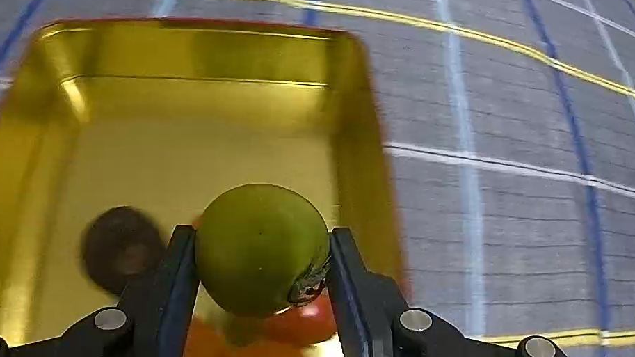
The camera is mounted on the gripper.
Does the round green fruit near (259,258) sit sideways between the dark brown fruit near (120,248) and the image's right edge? yes
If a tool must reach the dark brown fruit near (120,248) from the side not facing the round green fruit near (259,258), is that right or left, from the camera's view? left
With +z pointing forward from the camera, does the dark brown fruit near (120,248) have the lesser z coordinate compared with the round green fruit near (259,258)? no
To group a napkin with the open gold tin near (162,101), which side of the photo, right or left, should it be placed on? left
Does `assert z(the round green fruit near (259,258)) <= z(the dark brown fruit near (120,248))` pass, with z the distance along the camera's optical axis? yes
